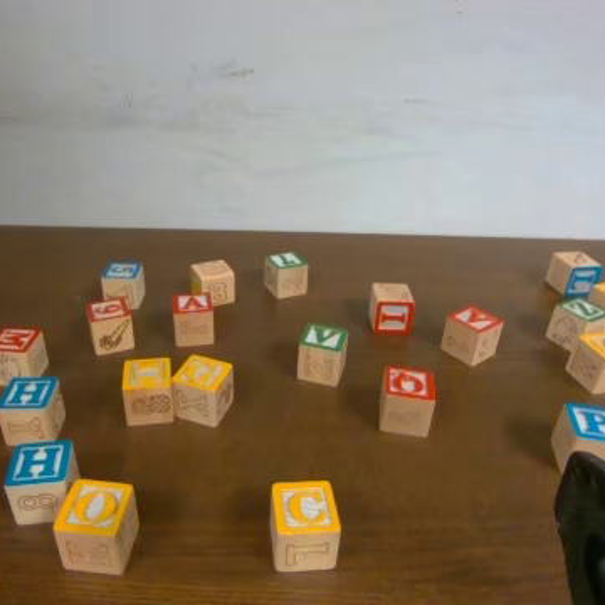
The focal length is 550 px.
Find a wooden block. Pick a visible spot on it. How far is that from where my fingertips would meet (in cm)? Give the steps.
Where the fingertips would meet: at (249, 497), depth ≈ 9.5 cm
Wooden block: at (305, 526), depth ≈ 25.5 cm
Forward = object depth - fingertip depth = 25.5 - 9.5 = 16.0 cm
Right of the fingertips ≈ 2.4 cm
Down from the fingertips ≈ 7.0 cm
Distance = √(forward² + right² + down²) = √(16.0² + 2.4² + 7.0²) = 17.6 cm
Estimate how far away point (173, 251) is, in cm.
58.3
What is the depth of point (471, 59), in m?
0.530
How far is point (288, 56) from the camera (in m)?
0.536
